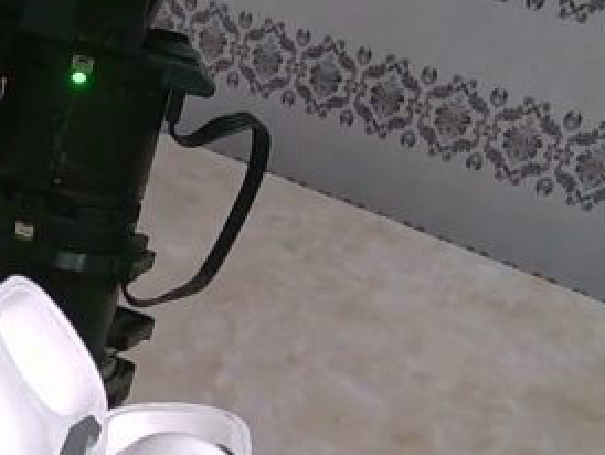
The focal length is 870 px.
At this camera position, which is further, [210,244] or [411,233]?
[411,233]

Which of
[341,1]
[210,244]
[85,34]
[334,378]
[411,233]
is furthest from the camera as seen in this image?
[341,1]

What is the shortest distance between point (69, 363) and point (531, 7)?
0.684 meters

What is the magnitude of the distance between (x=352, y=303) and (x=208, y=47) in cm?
36.1

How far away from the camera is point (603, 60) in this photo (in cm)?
72.1

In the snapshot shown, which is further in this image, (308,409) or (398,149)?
(398,149)

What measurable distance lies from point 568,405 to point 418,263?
0.170 meters

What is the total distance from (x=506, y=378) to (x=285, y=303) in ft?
0.476

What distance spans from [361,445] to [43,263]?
236mm

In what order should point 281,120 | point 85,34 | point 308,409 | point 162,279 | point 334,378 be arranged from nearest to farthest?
1. point 85,34
2. point 308,409
3. point 334,378
4. point 162,279
5. point 281,120

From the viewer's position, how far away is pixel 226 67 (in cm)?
85.6

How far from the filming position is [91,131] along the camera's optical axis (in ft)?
0.929

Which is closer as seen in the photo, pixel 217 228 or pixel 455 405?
pixel 455 405

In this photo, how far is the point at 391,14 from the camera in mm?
778

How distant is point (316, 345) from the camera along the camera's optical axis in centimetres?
54.5

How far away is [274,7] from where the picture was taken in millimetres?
819

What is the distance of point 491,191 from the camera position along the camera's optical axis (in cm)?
78.4

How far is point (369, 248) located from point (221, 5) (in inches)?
11.71

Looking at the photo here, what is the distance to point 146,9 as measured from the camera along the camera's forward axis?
0.856 ft

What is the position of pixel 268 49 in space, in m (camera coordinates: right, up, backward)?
(-0.034, 0.161, -0.833)

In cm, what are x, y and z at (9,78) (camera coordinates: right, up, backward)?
(-9.8, 5.1, -29.1)

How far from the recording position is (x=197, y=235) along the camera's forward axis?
0.643 metres

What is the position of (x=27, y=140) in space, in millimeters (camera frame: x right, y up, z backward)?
(-91, 29, -284)
